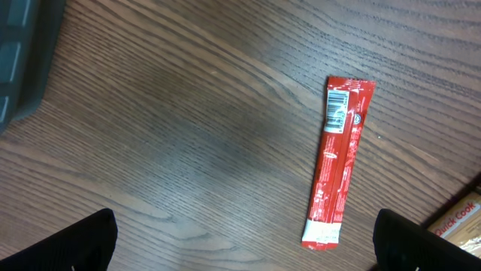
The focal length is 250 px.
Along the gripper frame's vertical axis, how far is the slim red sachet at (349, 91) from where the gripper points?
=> 0.8 in up
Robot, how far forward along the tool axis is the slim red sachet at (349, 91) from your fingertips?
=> 4.4 in
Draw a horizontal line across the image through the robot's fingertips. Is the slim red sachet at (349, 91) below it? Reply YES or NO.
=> NO
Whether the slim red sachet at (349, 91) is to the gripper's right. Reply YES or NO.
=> YES
